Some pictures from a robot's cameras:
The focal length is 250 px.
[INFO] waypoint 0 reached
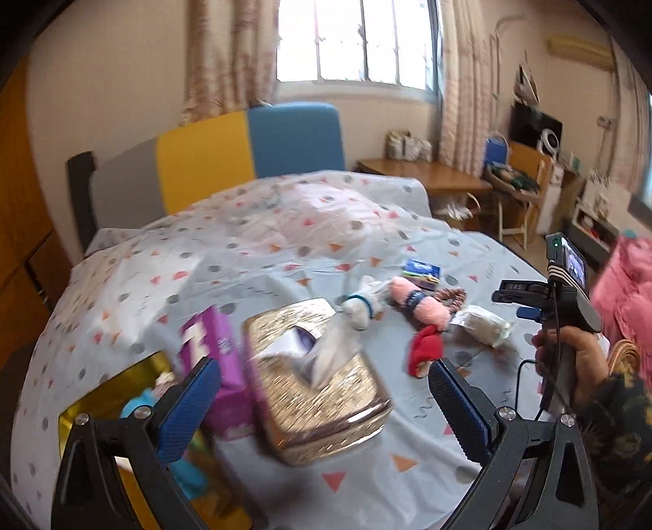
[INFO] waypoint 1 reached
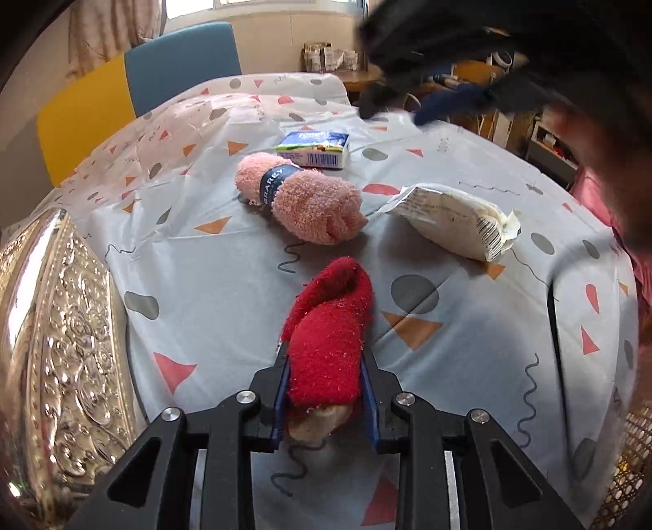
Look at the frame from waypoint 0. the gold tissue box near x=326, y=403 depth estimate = 0.209 meters.
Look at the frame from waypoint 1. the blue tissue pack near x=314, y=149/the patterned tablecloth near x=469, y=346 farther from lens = The blue tissue pack.
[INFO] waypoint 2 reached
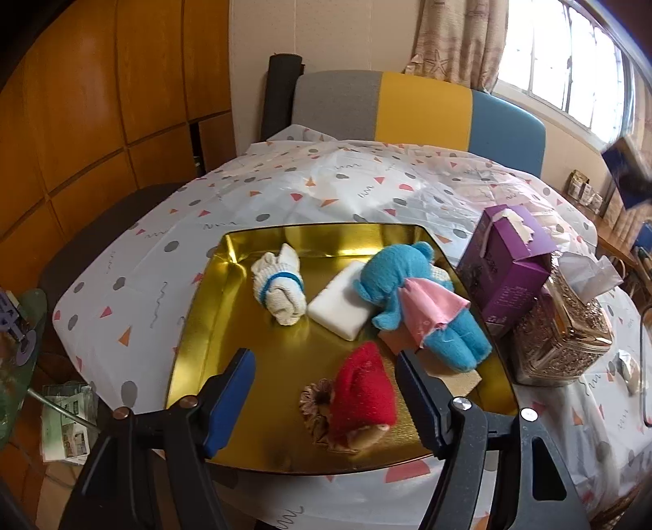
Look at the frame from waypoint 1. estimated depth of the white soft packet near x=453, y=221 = 0.157 meters.
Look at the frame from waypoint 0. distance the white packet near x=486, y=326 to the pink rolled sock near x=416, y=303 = 0.129 meters.
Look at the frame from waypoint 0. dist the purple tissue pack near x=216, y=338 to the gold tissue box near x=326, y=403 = 0.119 meters.
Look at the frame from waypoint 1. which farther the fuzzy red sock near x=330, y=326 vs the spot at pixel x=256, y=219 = The spot at pixel x=256, y=219.
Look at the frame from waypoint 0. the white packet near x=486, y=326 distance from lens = 0.349 meters.
